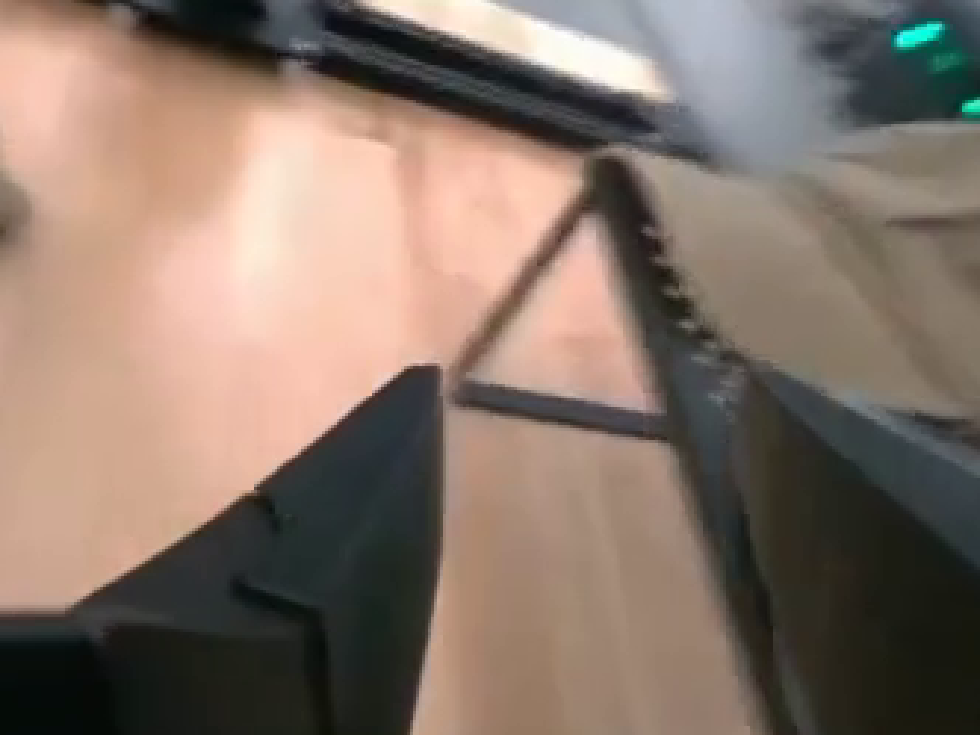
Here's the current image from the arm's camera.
Prompt: If the brim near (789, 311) is the target, is a leftward correction in the camera view the wrong move?
1) no
2) yes
Response: 2

Prompt: Is the brim lost if only the right half of the frame is kept?
1) no
2) yes
Response: 1

